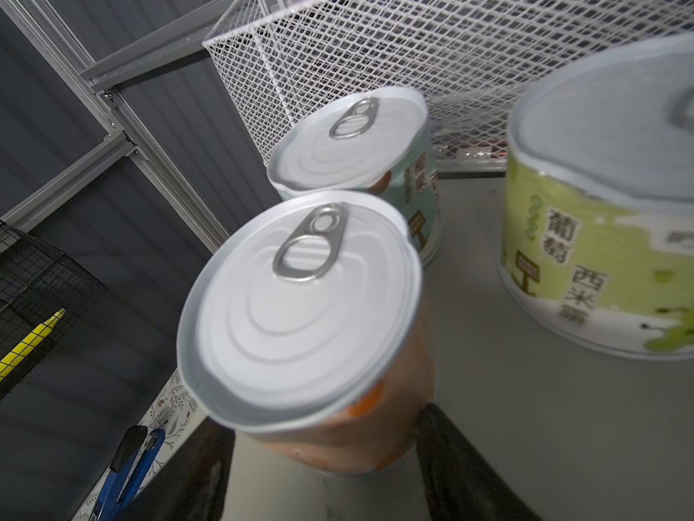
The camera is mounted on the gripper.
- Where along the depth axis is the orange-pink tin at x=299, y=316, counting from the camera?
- Approximately 7.7 cm
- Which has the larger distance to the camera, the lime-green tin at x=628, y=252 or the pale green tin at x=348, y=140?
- The pale green tin
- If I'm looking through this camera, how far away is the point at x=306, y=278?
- Approximately 8.3 cm
